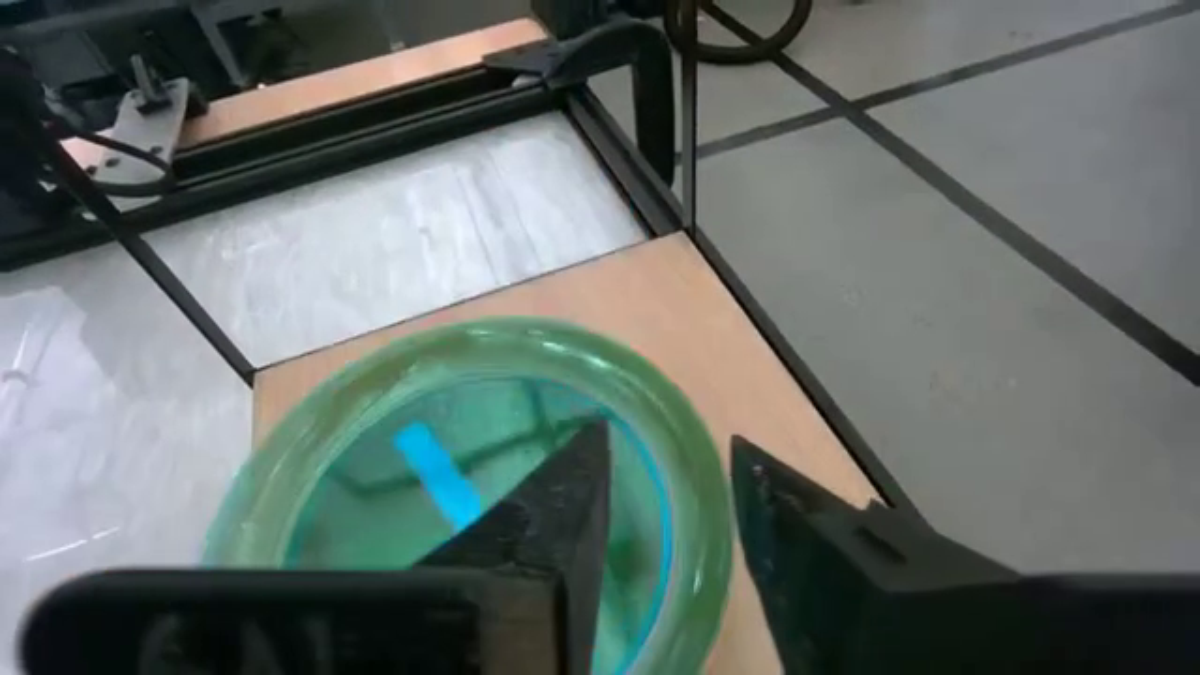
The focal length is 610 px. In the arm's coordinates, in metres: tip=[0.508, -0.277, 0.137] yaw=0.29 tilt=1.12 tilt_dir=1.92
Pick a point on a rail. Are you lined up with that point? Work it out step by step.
Rail: at (604, 141)
Going straight down, the gripper lands at: (673, 593)
Error right in the image ≈ -0.022 m
Error up in the image ≈ 0.294 m
Image right, in the arm's axes = (cos(yaw), sin(yaw)) = (cos(0.29), sin(0.29)) = (0.958, 0.286)
Image up, in the arm's axes = (-sin(yaw), cos(yaw)) = (-0.286, 0.958)
Move = error right · image right + error up · image up = -0.022 · (0.958, 0.286) + 0.294 · (-0.286, 0.958) = (-0.105, 0.275) m
Target = tip + move = (0.508, -0.277) + (-0.105, 0.275) = (0.403, -0.002) m
Length of the move = √((-0.105)² + 0.275²) = 0.294 m
Lined up (within 0.02 m)? 0.294 ≥ 0.02, so no
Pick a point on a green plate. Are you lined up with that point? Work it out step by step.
Green plate: at (338, 450)
Going straight down, the gripper lands at: (673, 593)
Error right in the image ≈ -0.104 m
Error up in the image ≈ 0.047 m
Image right, in the arm's axes = (cos(yaw), sin(yaw)) = (cos(0.29), sin(0.29)) = (0.958, 0.286)
Image up, in the arm's axes = (-sin(yaw), cos(yaw)) = (-0.286, 0.958)
Move = error right · image right + error up · image up = -0.104 · (0.958, 0.286) + 0.047 · (-0.286, 0.958) = (-0.113, 0.015) m
Target = tip + move = (0.508, -0.277) + (-0.113, 0.015) = (0.395, -0.262) m
Length of the move = √((-0.113)² + 0.015²) = 0.114 m
Lined up (within 0.02 m)? 0.114 ≥ 0.02, so no
